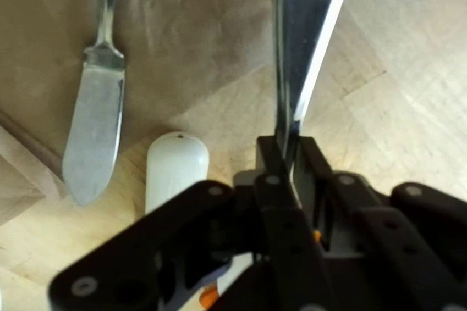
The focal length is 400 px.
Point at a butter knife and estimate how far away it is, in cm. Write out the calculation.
Location: (94, 126)
Edge pixels: (84, 60), (125, 67)
Apparent span = √((125 - 84)² + (67 - 60)²) = 42 px
Actual span ≈ 1.7 cm
Distance from the camera = focal length · actual span / apparent span = 400 · 1.7 / 42 = 16.2 cm
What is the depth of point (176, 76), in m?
0.17
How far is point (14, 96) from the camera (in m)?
0.18
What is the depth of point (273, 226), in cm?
9.7
